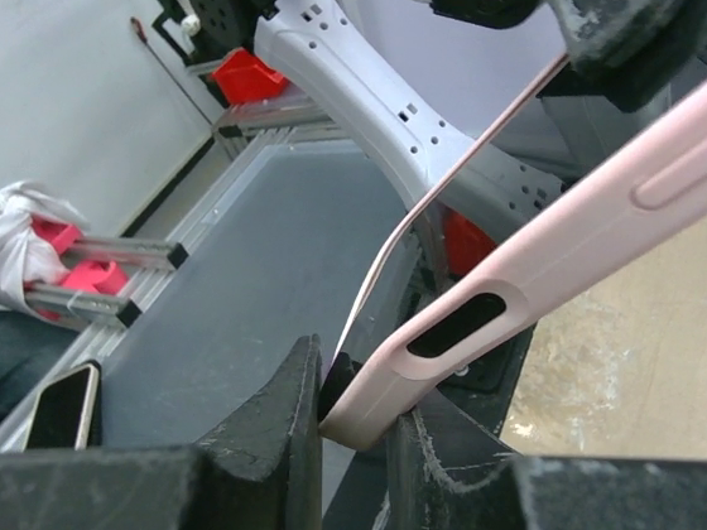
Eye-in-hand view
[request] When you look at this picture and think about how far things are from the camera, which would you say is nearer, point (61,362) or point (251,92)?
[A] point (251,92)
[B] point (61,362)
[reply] B
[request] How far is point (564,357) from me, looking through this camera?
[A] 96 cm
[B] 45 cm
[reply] B
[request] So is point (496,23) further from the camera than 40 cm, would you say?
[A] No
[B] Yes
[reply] A
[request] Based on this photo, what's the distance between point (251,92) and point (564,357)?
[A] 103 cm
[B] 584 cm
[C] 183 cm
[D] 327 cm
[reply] A
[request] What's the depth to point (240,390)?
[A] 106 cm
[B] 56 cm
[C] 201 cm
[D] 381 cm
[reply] B
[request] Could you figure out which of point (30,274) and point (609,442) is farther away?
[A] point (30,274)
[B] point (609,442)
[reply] A
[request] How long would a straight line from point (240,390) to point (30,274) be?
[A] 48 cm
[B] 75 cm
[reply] A
